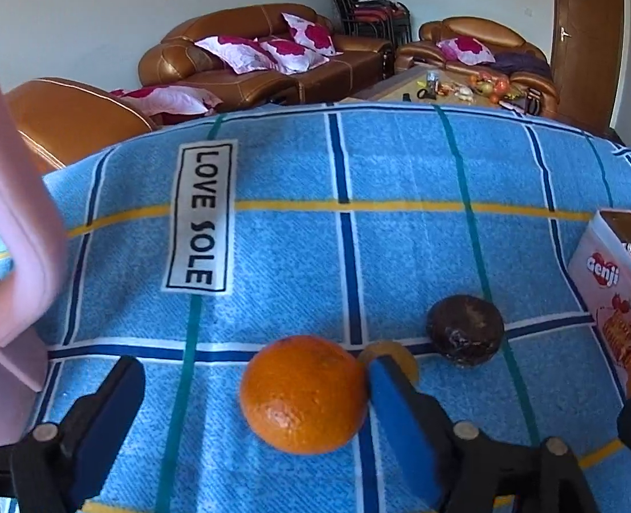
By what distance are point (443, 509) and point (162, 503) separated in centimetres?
10.1

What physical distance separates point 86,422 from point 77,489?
0.020 metres

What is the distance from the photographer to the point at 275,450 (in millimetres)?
118

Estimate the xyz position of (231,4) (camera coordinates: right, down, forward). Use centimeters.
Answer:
(-57.2, -205.4, 222.5)

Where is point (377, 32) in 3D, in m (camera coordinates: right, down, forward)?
(0.741, -2.316, 3.074)

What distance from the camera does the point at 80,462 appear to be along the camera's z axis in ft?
0.185

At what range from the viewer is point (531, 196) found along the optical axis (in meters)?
0.207

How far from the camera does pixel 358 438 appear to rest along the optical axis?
124 mm

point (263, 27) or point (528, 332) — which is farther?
point (263, 27)

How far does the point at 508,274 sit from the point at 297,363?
14.1cm

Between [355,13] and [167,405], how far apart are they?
12.906 ft

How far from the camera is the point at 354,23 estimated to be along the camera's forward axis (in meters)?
3.109

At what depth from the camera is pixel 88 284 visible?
0.543 feet

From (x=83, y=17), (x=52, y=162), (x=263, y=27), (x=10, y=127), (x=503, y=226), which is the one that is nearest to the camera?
(x=10, y=127)

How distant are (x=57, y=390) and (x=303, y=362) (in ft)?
0.416

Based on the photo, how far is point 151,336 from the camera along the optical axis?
14.9 cm

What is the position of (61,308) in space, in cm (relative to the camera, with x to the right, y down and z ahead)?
(-14.5, 2.9, 16.1)

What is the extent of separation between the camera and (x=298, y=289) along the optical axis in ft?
0.551

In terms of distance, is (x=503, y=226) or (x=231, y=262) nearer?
(x=231, y=262)

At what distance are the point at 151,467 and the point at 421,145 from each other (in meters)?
0.225

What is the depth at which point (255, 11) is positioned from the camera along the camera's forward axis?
7.300ft

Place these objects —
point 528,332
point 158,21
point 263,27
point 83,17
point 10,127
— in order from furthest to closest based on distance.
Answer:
point 263,27
point 158,21
point 83,17
point 528,332
point 10,127

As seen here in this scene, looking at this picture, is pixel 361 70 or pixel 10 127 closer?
pixel 10 127
